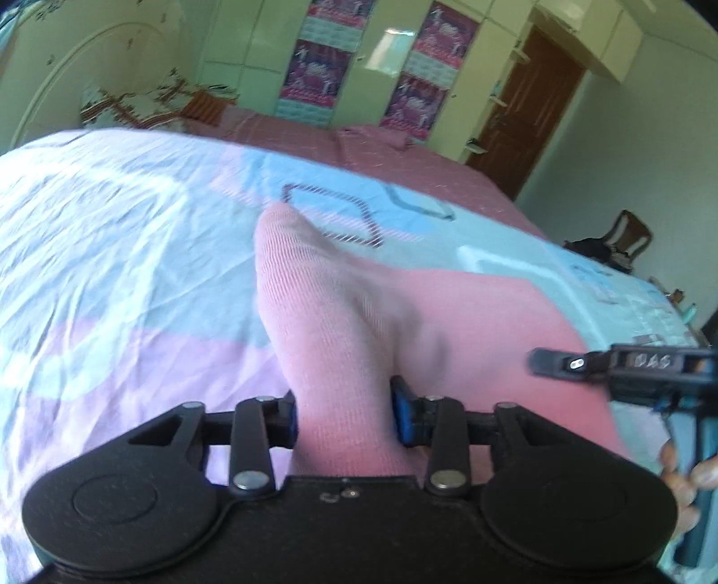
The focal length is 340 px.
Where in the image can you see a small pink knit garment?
(404, 315)

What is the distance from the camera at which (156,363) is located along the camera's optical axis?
15.8cm

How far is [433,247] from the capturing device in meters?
0.385

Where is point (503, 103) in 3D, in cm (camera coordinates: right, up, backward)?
(132.2, 174.3, -229.6)

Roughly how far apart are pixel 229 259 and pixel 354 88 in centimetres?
223.5

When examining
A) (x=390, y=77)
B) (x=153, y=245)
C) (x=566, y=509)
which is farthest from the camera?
(x=390, y=77)

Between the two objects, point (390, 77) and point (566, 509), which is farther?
point (390, 77)

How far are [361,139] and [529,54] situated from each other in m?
2.309

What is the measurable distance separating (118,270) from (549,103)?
12.361 feet

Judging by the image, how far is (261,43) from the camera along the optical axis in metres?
1.610

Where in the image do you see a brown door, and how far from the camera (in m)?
(530, 112), 2.578 m

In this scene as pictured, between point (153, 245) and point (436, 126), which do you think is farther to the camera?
point (436, 126)

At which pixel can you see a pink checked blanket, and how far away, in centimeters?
[382, 153], 142.6 centimeters

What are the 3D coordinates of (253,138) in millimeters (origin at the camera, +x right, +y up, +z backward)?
(-415, 704, -1248)

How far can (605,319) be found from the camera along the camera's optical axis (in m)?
0.458

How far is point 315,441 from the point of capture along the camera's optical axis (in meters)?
0.109

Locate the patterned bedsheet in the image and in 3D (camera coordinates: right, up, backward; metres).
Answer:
[112, 234], at (-0.185, 0.055, -0.207)

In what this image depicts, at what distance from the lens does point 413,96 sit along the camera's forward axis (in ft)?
6.658

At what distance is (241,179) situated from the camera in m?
0.338

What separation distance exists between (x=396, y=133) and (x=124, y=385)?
179.1 cm

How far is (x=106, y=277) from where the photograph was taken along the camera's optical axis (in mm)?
179

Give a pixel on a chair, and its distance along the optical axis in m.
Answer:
[624,234], 2.016 m
